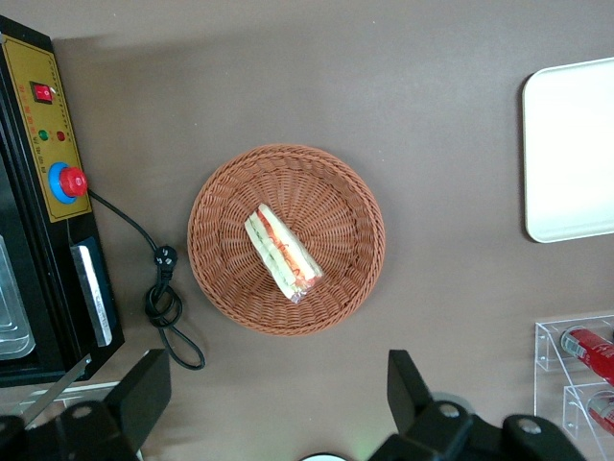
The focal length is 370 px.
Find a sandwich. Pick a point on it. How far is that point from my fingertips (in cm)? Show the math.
Where the fingertips would meet: at (281, 354), depth ≈ 16.3 cm
Sandwich: at (282, 251), depth ≈ 51.6 cm
Forward = object depth − fingertip depth = 51.6 − 16.3 = 35.3 cm
Right of the fingertips ≈ -2.5 cm
Down from the fingertips ≈ -3.1 cm
Straight-line distance = √(forward² + right² + down²) = √(35.3² + (-2.5)² + (-3.1)²) = 35.5 cm
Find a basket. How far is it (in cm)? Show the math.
Pixel: (345, 192)
Edges: (187, 240), (385, 240)
Apparent span = 385 − 187 = 198 px
Physical span ≈ 29.2 cm
Distance = focal length × physical span / apparent span = 370 × 29.2 / 198 = 54.6 cm
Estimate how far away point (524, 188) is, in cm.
58.7
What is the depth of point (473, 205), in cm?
59.4
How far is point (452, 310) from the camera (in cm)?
63.5
